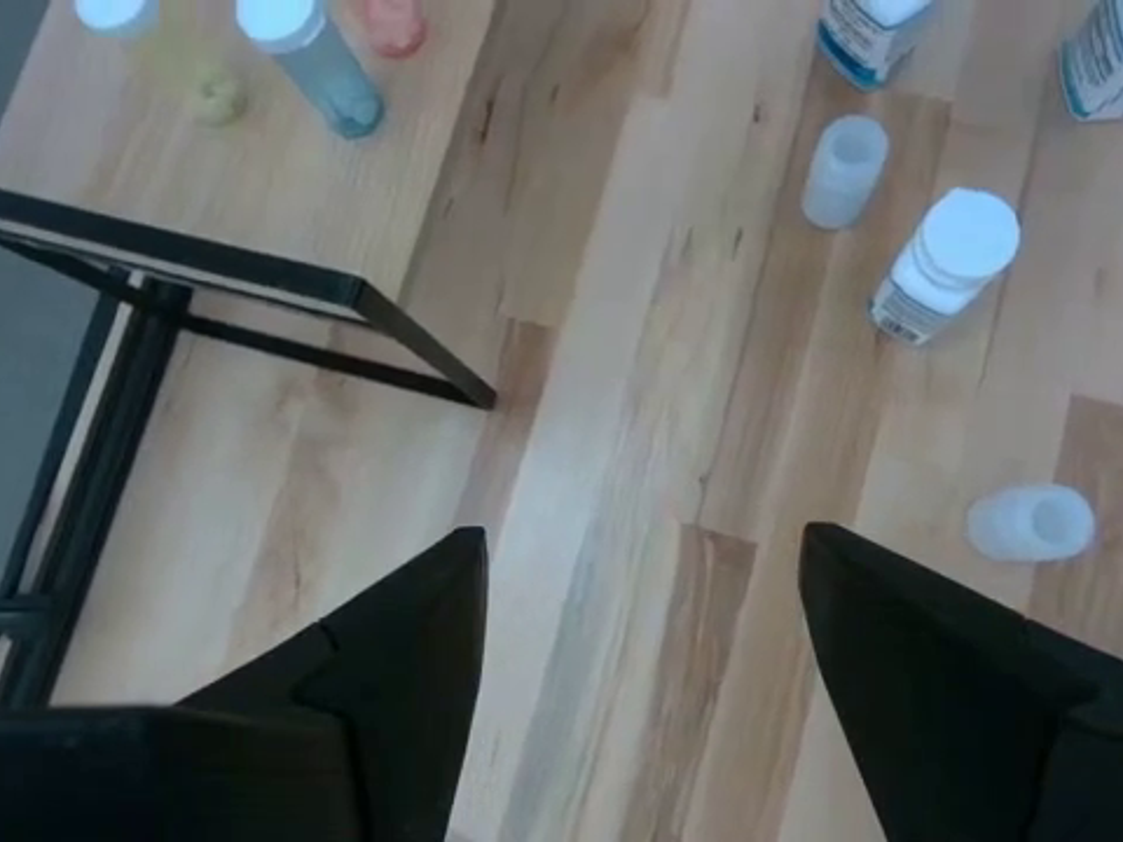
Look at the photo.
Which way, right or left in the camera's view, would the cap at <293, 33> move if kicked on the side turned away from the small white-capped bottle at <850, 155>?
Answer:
right
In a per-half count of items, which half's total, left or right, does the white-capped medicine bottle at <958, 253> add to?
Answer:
right
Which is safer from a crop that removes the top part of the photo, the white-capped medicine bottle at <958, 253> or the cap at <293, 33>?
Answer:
the white-capped medicine bottle
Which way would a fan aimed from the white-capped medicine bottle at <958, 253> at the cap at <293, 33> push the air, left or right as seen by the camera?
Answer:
left
